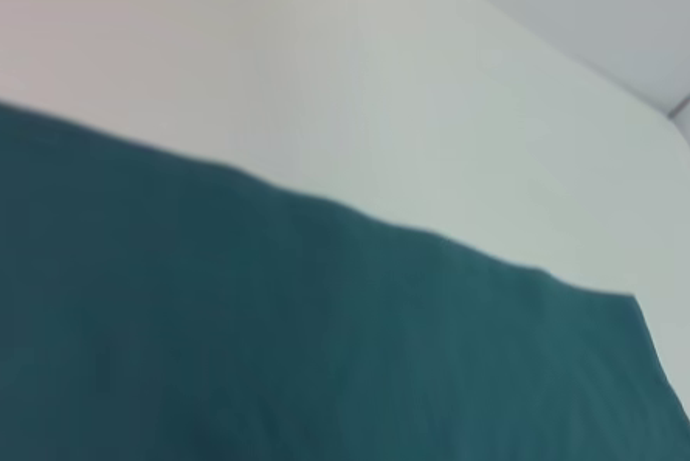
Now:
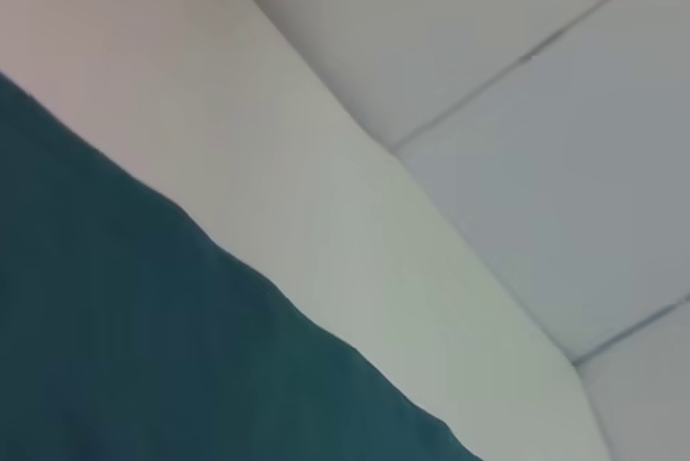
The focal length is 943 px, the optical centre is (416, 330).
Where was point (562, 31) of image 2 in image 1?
out of view
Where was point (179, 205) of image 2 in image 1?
[230, 161]
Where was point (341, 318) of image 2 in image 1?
[416, 199]
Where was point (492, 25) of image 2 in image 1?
out of view
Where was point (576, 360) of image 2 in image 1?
[671, 111]
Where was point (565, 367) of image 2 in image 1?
[660, 123]
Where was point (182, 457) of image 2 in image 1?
[300, 429]
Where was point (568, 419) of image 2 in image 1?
[673, 189]
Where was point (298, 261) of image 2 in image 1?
[359, 157]
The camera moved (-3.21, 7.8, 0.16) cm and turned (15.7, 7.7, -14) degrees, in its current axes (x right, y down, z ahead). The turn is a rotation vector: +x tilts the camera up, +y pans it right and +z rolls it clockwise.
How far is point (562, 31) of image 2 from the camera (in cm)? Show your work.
Same point in image 1: out of view, so can't triangulate
Estimated depth: about 83.9 cm
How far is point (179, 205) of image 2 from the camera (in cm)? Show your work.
Same point in image 1: (230, 161)
Lens distortion: small
Corrected for the turn = (230, 161) rotated by (-15.7, -7.7, 14) degrees = (115, 362)
Shift in y = 362 - 205 = 157 px
Pixels from centre = 362 - 330 = 32 px
Depth = (focal length * move down - pixels from centre * move ahead) / shift = (943 * 7.8 - 32 * 0.16) / 157 = (7355.4 - 5.12) / 157 = 7350.28 / 157 = 46.8 cm
